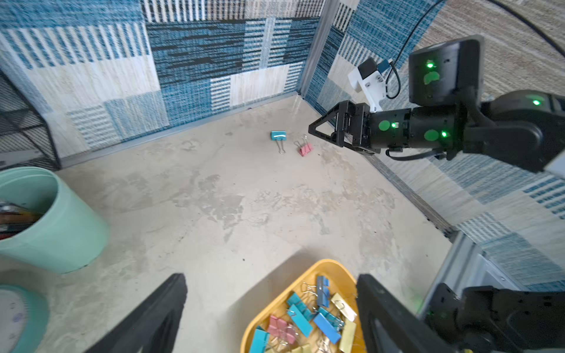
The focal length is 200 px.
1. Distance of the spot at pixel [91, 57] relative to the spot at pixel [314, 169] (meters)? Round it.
0.56 m
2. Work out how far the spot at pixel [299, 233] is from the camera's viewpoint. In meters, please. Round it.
0.49 m
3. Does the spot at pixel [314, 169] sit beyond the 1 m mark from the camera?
no
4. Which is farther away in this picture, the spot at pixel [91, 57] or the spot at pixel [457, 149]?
the spot at pixel [91, 57]
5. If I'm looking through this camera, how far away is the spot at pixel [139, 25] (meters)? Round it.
0.39 m
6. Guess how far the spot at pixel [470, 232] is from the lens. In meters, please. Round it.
0.58 m
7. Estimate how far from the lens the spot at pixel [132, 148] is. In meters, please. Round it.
0.51 m
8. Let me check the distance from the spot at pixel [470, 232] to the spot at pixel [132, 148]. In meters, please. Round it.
0.97 m
